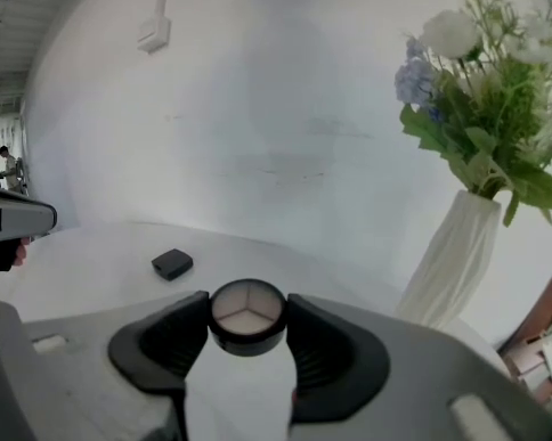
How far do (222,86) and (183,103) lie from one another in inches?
4.69

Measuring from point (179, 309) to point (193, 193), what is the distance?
16.36 inches

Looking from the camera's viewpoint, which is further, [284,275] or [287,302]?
[284,275]

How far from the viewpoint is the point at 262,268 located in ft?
1.13

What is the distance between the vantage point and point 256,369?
170 mm

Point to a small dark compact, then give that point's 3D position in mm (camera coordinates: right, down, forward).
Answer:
[172,263], at (-196, 87, 291)

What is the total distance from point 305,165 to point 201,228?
0.33 metres

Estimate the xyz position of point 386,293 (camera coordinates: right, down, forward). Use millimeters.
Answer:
(210, 138, 296)

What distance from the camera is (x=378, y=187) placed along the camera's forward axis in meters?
0.34

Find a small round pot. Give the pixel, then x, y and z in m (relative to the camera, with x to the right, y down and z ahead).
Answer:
(246, 313), at (-0.016, 0.055, 0.094)

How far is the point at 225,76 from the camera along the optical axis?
11.82 inches

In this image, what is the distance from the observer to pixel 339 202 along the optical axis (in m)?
0.36

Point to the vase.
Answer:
[464, 261]

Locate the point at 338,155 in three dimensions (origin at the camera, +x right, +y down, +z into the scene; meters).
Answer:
(0.128, -0.128, 0.330)

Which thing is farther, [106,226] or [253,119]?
[106,226]

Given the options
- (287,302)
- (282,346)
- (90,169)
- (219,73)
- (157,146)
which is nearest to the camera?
(287,302)

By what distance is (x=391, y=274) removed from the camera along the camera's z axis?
398mm

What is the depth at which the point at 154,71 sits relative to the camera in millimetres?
307

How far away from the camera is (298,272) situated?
34.3cm

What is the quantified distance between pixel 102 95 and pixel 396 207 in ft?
3.31
